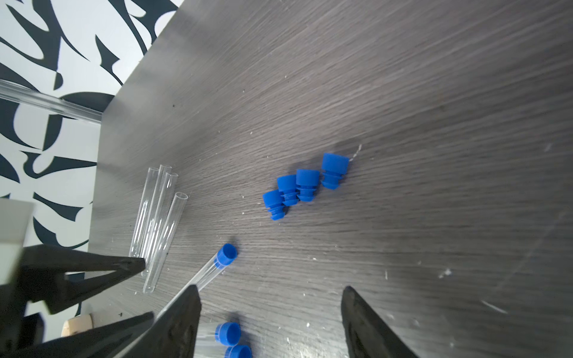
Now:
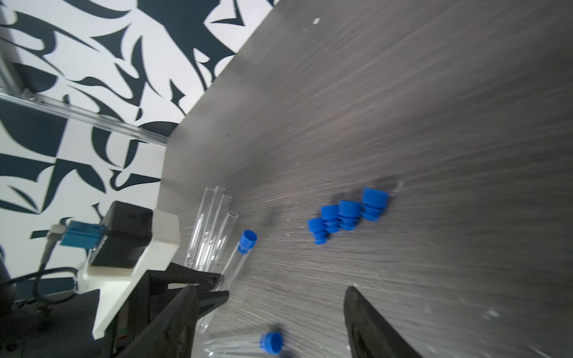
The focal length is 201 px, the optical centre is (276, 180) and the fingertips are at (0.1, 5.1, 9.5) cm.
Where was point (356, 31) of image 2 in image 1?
out of view
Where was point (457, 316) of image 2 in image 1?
[414, 279]
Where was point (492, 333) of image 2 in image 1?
[445, 291]
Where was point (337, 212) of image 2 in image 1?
[295, 182]
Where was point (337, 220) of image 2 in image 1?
[295, 191]
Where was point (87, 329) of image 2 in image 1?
out of view
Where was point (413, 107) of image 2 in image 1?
[373, 62]
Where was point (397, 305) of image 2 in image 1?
[356, 276]
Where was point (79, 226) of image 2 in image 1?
out of view
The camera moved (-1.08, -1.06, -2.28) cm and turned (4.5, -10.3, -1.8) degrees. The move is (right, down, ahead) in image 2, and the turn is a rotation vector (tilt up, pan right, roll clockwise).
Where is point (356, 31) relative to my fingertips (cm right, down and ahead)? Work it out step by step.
Same point in image 1: out of view, so can't triangulate
Depth by eye ≈ 20.1 cm
Right of the camera ≈ 8.0 cm
Down from the camera ≈ -14.0 cm
From the fingertips = (right, down, depth) - fingertips = (8.0, -14.0, 20.1) - (0.1, 5.1, 9.5) = (7.9, -19.1, 10.6) cm
Between the fingers? no
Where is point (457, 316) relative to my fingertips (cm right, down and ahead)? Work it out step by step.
Same point in image 1: (414, 279)
Lens distortion: small
Corrected for the turn = (414, 279) rotated by (-4.5, 10.3, 1.8) degrees = (480, 324)
Disparity in x = 480 - 457 = 23 px
Pixels from centre = 480 - 276 = 204 px
Depth = (focal length * move right - pixels from centre * move ahead) / disparity = (201 * (-1.08) - 204 * (-2.28)) / 23 = (-217.08 - (-465.12)) / 23 = 248.04 / 23 = 10.8 cm
Right of the camera ≈ 9.8 cm
Down from the camera ≈ 6.8 cm
From the fingertips = (right, down, depth) - fingertips = (9.8, 6.8, 10.8) - (0.1, 5.1, 9.5) = (9.7, 1.7, 1.3) cm
Between the fingers? no
